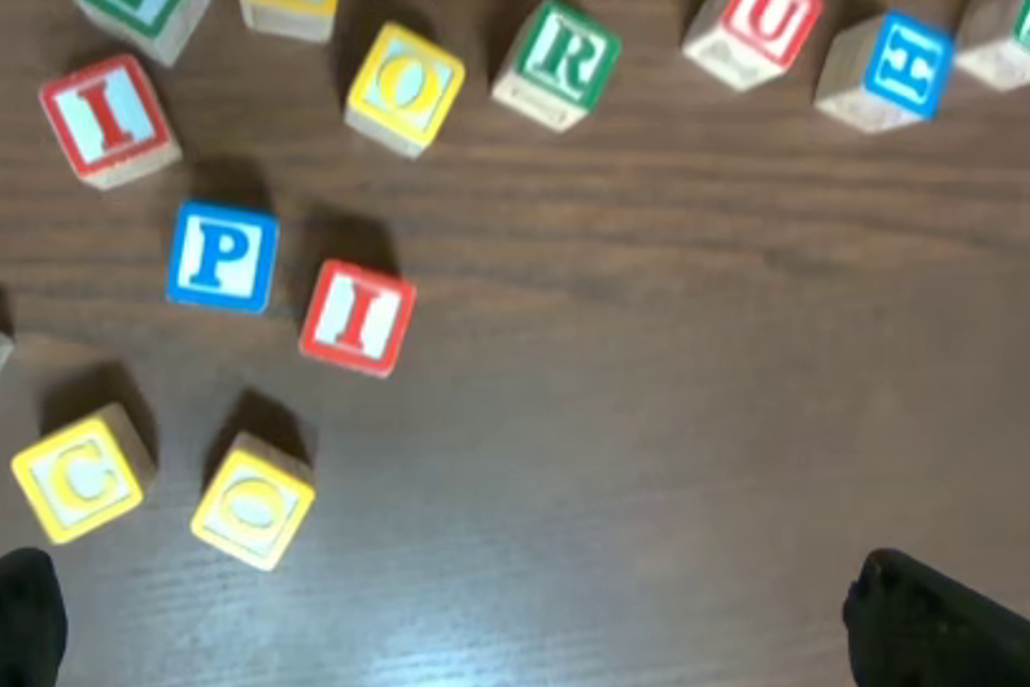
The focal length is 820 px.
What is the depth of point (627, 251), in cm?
30.7
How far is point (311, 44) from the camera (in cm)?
28.3
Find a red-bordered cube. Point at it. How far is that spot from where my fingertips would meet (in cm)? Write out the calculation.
Where the fingertips would meet: pixel (440, 599), depth ~ 9.5 cm
Red-bordered cube: pixel (359, 311), depth ~ 25.9 cm
Forward = object depth - fingertip depth = 25.9 - 9.5 = 16.4 cm
Right of the fingertips ~ -2.7 cm
Down from the fingertips ~ -3.3 cm
Straight-line distance = sqrt(forward**2 + right**2 + down**2) = sqrt(16.4**2 + (-2.7)**2 + (-3.3)**2) = 16.9 cm
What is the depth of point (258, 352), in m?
0.283
